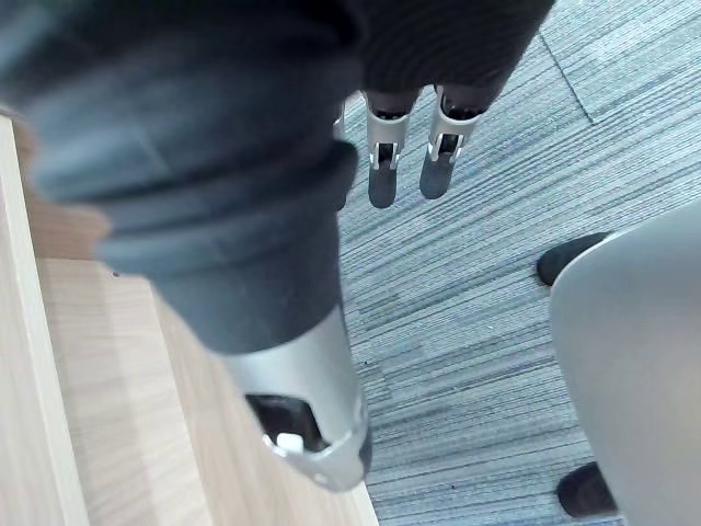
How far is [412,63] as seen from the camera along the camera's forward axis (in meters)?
0.060

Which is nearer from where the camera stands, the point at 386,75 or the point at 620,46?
the point at 386,75

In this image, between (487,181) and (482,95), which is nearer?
(482,95)

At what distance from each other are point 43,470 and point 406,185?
0.621 m

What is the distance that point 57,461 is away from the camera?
29.7 centimetres

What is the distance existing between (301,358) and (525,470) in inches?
25.02

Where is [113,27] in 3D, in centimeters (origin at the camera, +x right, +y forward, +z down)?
(-2.2, 3.3, -2.5)

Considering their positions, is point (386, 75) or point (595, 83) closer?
point (386, 75)

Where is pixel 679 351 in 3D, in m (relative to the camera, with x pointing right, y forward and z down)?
(0.159, 0.152, 0.035)

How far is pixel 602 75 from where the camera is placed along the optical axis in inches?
19.26

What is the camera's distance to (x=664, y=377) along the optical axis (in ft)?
0.513

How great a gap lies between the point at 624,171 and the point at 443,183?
48.4 cm

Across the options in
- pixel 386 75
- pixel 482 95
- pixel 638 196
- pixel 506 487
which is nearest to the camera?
pixel 386 75

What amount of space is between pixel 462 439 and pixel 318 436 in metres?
0.605

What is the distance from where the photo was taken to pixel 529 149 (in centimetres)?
53.3

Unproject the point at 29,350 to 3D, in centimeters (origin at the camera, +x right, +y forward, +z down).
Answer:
(-29.8, 31.5, 7.1)

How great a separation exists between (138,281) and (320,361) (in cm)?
87.0

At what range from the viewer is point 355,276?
0.670 metres

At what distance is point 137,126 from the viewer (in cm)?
3.7

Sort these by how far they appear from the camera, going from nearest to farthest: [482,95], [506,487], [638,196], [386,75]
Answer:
[386,75] → [482,95] → [638,196] → [506,487]

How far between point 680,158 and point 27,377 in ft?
2.702

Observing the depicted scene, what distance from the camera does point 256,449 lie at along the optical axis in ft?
2.224

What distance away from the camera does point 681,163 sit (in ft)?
1.473
